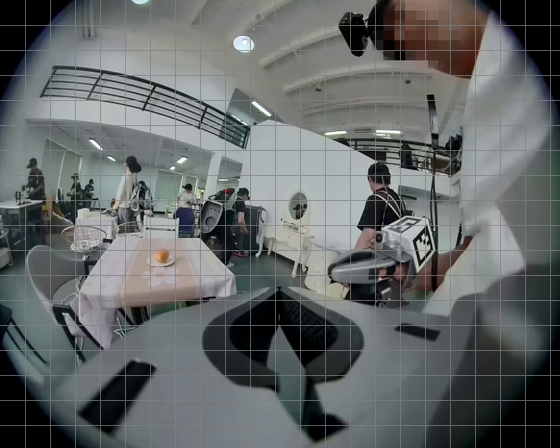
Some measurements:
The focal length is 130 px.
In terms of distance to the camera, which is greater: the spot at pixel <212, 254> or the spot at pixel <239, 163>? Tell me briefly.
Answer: Probably the spot at pixel <239, 163>.
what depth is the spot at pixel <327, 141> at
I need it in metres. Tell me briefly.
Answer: Maybe 2.39 metres.
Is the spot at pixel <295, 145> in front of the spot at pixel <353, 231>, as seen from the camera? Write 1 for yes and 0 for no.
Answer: 0
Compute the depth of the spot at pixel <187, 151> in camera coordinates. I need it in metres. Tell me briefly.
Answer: It's 3.59 metres away.
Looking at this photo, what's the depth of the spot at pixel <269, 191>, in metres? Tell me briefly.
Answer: Depth: 3.23 metres.
